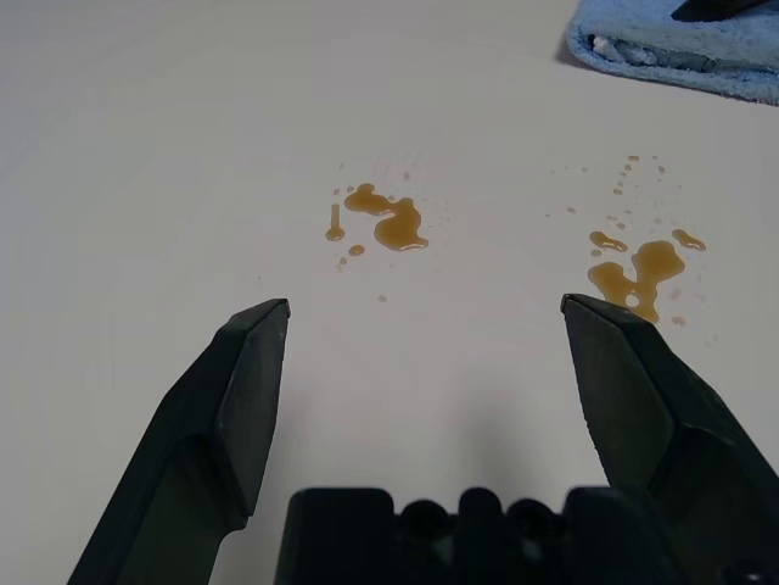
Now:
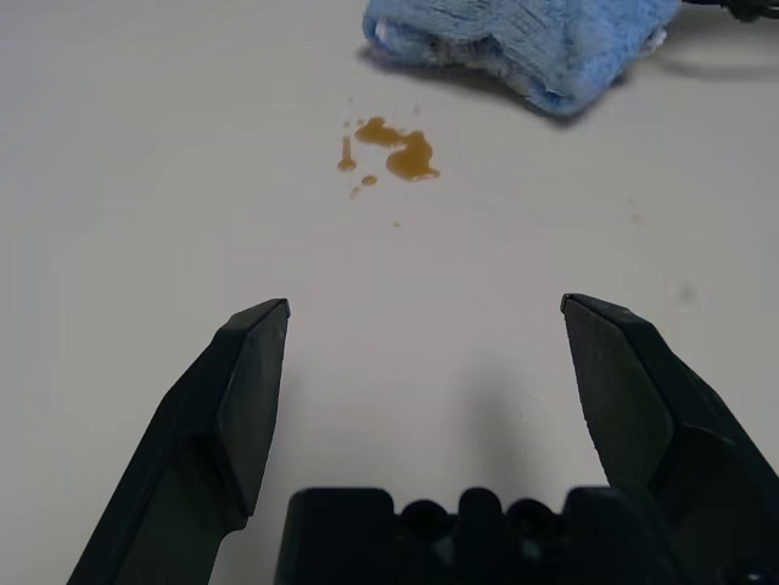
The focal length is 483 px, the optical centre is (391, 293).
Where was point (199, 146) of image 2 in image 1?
[189, 214]
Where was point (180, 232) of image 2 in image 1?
[164, 304]
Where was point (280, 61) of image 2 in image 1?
[275, 127]
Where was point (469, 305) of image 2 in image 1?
[454, 385]
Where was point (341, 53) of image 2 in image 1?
[335, 118]
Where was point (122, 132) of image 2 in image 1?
[114, 199]
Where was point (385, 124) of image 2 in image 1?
[374, 191]
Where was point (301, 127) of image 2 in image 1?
[291, 194]
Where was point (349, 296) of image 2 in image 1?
[331, 375]
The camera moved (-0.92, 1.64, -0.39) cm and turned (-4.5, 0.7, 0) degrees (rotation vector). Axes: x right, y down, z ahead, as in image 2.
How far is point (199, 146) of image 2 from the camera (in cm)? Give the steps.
Same point in image 1: (189, 214)
Lens distortion: small
Without the rotation = (189, 214) rotated by (4.5, -0.7, 0) degrees = (179, 174)
Parallax in y = 174 − 146 = 28 px
Pixels from centre = 174 − 293 = -119 px
Depth = (focal length × move down − pixels from centre × move ahead) / parallax = (483 × 1.64 − (-119) × (-0.39)) / 28 = (792.12 − 46.41) / 28 = 745.71 / 28 = 26.6 cm
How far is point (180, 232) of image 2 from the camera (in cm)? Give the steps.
Same point in image 1: (164, 304)
Lens distortion: small
Without the rotation = (164, 304) rotated by (4.5, -0.7, 0) degrees = (156, 266)
Parallax in y = 266 − 232 = 34 px
Pixels from centre = 266 − 293 = -27 px
Depth = (focal length × move down − pixels from centre × move ahead) / parallax = (483 × 1.64 − (-27) × (-0.39)) / 34 = (792.12 − 10.53) / 34 = 781.59 / 34 = 23.0 cm
